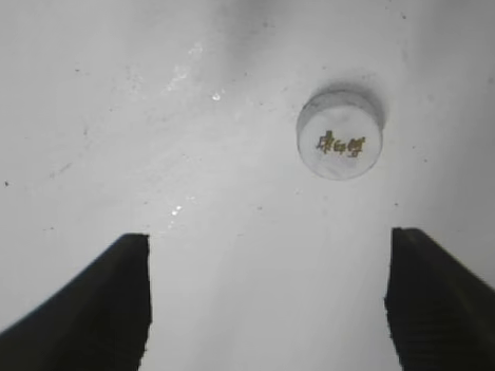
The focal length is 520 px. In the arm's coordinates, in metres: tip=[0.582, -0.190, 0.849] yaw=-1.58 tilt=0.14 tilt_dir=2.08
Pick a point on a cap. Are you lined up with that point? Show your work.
Cap: pixel (340, 133)
Where the gripper would land: (291, 135)
Gap right in the image: about 0.016 m
Gap up in the image: about 0.007 m
Image right, in the arm's axes = (cos(yaw), sin(yaw)) = (cos(-1.58), sin(-1.58)) = (-0.009, -1.000)
Image up, in the arm's axes = (-sin(yaw), cos(yaw)) = (1.000, -0.009)
Move = gap right * image right + gap up * image up = 0.016 * (-0.009, -1.000) + 0.007 * (1.000, -0.009) = (0.007, -0.016) m
New position = tip + move = (0.582, -0.190) + (0.007, -0.016) = (0.589, -0.206) m
Length of the move = sqrt(0.007^2 + (-0.016)^2) = 0.017 m
Lined up (within 0.02 m)? 0.017 < 0.02, so yes
